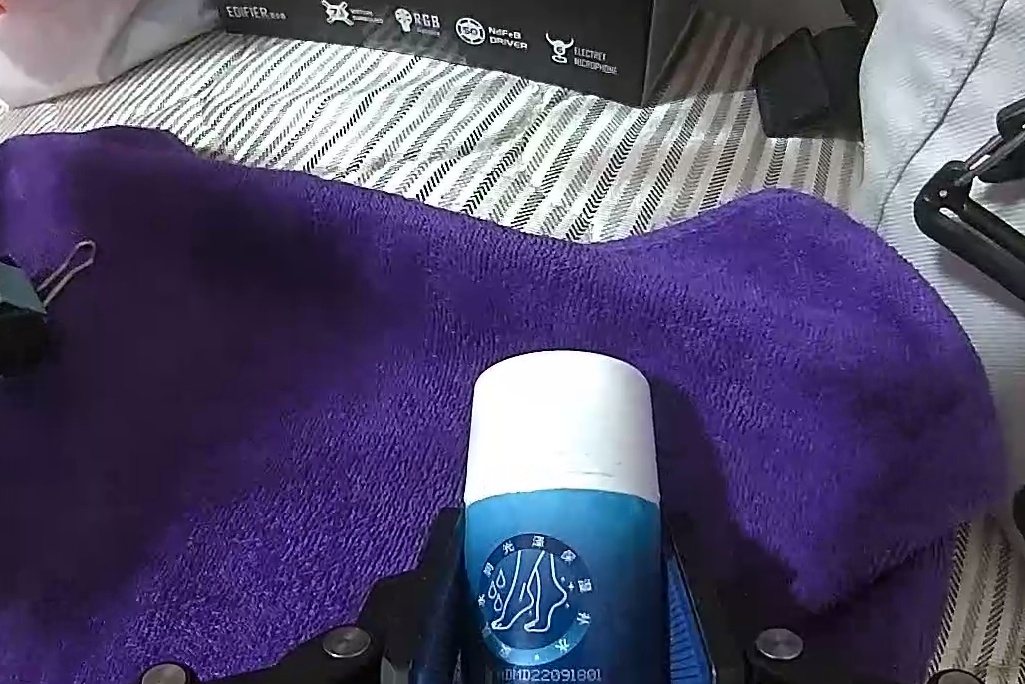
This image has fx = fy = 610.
[request] Depth reading at the white cap seen at <559, 418>?
[reply] 10.2 cm.
[request] I'm curious how wide the white cap seen at <559, 418> is.
[reply] 3.3 cm.
